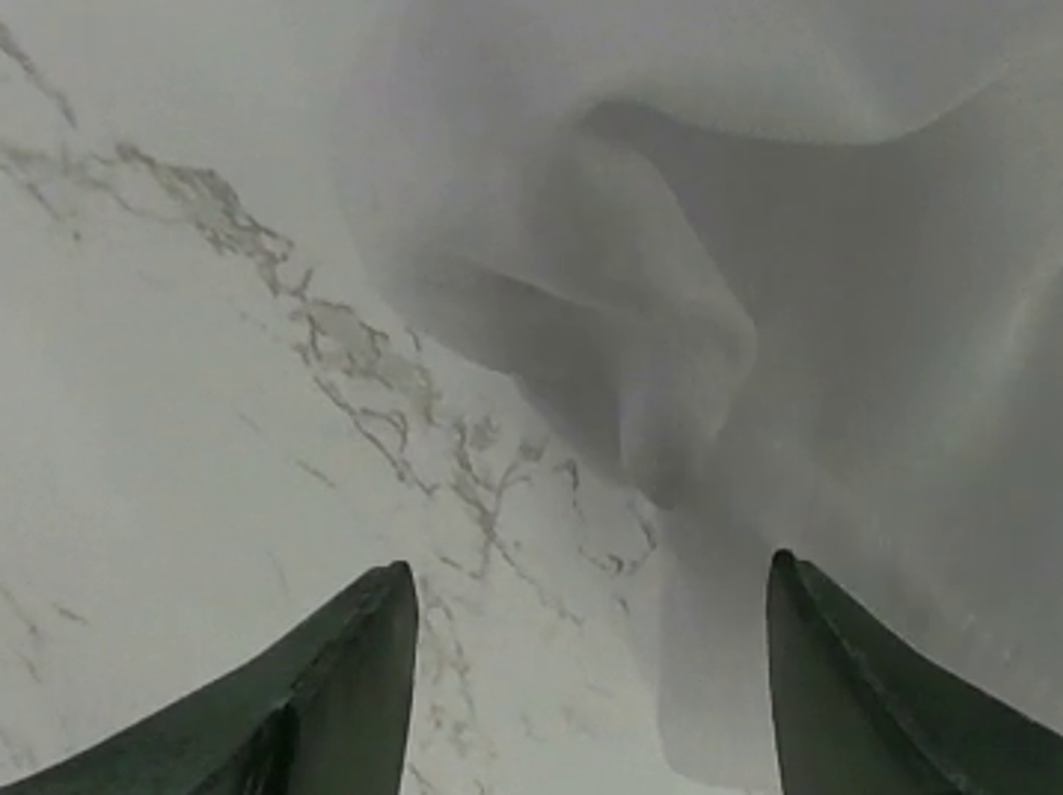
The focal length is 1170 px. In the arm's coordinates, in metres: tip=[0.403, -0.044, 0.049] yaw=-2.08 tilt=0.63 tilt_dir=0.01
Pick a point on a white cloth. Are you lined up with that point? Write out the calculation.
White cloth: at (969, 152)
Going straight down, the gripper lands at: (664, 496)
Error right in the image ≈ 0.040 m
Error up in the image ≈ 0.053 m
Image right, in the arm's axes = (cos(yaw), sin(yaw)) = (cos(-2.08), sin(-2.08)) = (-0.487, -0.873)
Image up, in the arm's axes = (-sin(yaw), cos(yaw)) = (0.873, -0.487)
Move = error right · image right + error up · image up = 0.040 · (-0.487, -0.873) + 0.053 · (0.873, -0.487) = (0.027, -0.061) m
New position = tip + move = (0.403, -0.044) + (0.027, -0.061) = (0.430, -0.105) m
Distance to move = √(0.027² + (-0.061)²) = 0.067 m
Lined up (within 0.02 m)? 0.067 ≥ 0.02, so no
